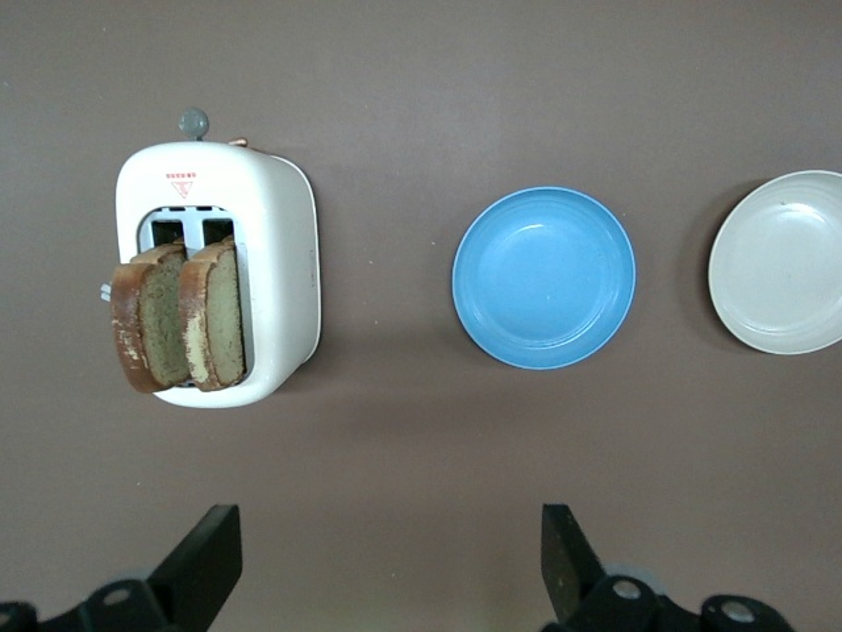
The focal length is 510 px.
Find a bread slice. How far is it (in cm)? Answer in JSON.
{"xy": [145, 283], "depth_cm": 35.5}
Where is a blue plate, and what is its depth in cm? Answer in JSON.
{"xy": [545, 260], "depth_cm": 56.0}
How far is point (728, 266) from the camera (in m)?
0.56
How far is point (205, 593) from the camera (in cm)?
12.7
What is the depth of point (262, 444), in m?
0.61
